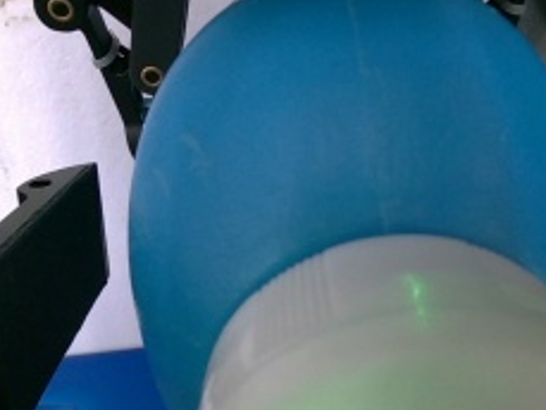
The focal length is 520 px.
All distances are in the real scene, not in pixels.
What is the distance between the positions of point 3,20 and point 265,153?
9.68 inches

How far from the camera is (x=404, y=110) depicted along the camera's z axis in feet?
0.21

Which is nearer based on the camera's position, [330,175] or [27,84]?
[330,175]

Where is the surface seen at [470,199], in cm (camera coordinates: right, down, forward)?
(2.5, -0.1, 6.5)

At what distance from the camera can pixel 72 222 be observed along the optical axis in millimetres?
93

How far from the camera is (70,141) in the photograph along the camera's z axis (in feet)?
0.90

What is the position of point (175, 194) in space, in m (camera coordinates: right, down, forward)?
(-0.013, -0.002, 0.070)

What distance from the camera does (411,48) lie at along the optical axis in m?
0.07

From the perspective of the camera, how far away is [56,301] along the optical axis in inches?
3.48

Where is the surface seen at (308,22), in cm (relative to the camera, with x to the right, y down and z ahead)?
(0.5, -2.5, 6.8)

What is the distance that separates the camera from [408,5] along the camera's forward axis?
69 millimetres

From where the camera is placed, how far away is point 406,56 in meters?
0.07

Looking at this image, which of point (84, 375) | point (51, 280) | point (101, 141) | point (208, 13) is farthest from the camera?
point (84, 375)

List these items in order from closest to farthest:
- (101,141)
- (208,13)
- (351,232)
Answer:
(351,232)
(208,13)
(101,141)

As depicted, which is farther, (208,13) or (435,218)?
(208,13)

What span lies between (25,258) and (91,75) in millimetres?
207

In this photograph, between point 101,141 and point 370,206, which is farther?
point 101,141

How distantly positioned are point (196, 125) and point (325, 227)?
0.073 ft

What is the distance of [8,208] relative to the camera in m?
0.29

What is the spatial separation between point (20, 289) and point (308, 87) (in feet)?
0.17

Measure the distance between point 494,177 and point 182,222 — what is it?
0.135ft

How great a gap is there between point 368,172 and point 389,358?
2.6 centimetres

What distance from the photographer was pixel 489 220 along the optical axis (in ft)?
0.21
